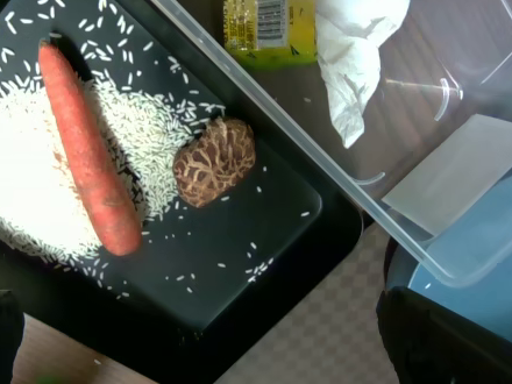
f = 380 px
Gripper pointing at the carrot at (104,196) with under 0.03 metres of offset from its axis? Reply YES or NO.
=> NO.
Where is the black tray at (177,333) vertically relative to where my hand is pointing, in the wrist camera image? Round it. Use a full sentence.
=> The end-effector-frame vertical offset from the gripper line to the black tray comes out to 0.18 metres down.
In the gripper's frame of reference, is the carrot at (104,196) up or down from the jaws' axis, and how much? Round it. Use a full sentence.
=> In the gripper frame, the vertical correction needed to align with the carrot at (104,196) is 0.04 metres down.
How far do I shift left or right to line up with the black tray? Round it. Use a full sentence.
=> The sideways correction needed to align the end effector with the black tray is 0.02 metres to the left.
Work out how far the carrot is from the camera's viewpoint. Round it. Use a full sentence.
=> The carrot sits 0.23 metres from the camera.
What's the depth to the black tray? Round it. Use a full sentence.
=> The black tray lies at roughly 0.31 metres from the camera.
